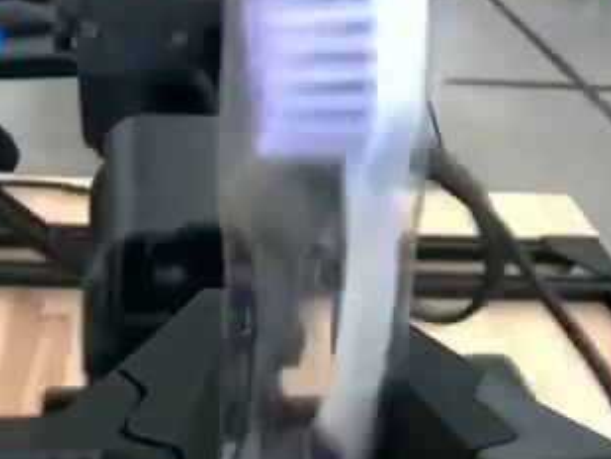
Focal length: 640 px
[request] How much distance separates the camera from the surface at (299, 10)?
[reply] I'd say 6.6 cm.
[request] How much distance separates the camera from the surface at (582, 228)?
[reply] I'd say 73.3 cm.
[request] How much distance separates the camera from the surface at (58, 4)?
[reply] I'd say 17.7 cm.
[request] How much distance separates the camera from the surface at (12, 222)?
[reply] I'd say 52.0 cm.
